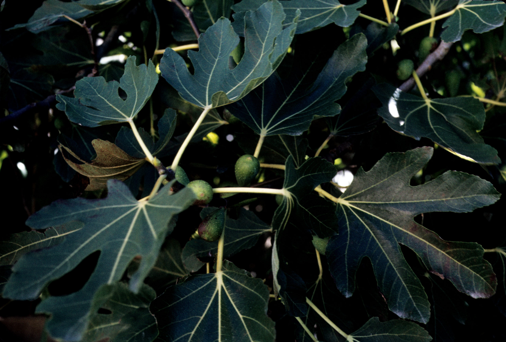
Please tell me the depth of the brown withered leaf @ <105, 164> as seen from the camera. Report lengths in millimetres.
489 mm.

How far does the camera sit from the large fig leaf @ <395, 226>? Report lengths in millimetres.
513 mm.

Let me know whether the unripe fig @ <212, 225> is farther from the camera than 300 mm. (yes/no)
Yes.

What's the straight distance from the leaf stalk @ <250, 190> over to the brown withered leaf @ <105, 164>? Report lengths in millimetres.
162 mm.

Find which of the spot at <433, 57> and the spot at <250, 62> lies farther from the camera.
The spot at <433, 57>.

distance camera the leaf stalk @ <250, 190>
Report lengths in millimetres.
473 mm.

